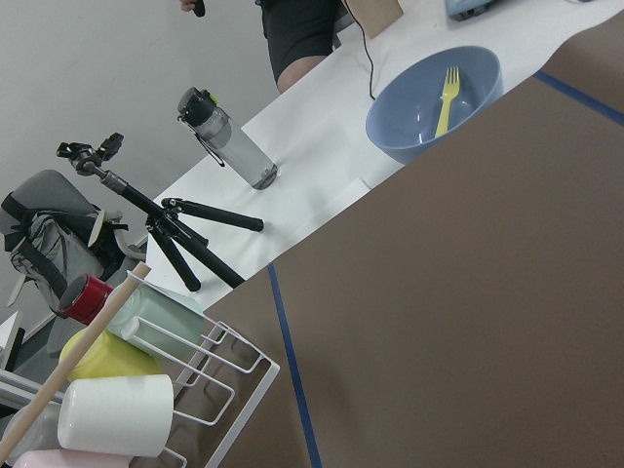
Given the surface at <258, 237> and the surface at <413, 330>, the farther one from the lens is the surface at <258, 237>.
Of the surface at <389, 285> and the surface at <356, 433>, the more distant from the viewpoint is the surface at <389, 285>.
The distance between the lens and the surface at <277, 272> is 59.0 centimetres.
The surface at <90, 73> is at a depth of 211.1 centimetres.
